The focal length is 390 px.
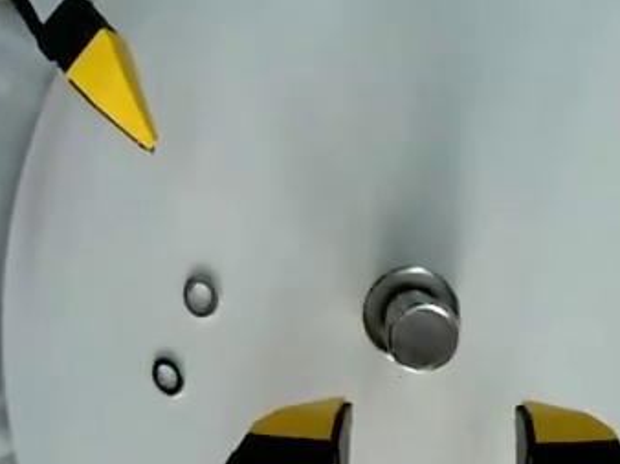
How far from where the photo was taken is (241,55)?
18.4 cm

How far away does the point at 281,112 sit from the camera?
6.89 inches

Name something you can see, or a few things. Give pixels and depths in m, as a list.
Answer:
- big bolt (413, 318): 0.090 m

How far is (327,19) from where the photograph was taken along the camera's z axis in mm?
177

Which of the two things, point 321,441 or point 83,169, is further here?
point 83,169

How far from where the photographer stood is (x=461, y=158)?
0.156 metres

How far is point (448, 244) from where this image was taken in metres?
0.153

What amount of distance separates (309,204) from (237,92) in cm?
6.8

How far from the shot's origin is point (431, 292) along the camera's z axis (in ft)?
0.444

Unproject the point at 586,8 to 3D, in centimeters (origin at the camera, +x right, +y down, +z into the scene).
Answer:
(14.4, -13.1, 15.1)

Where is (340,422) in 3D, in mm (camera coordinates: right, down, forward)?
(6, 48, 91)

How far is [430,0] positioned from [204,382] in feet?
0.707

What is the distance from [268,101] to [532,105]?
12.4 cm

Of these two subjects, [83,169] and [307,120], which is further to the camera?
[83,169]

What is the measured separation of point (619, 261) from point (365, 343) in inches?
4.82

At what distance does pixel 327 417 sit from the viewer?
0.308 feet

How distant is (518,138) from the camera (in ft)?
0.499

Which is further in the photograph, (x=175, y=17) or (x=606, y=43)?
(x=175, y=17)
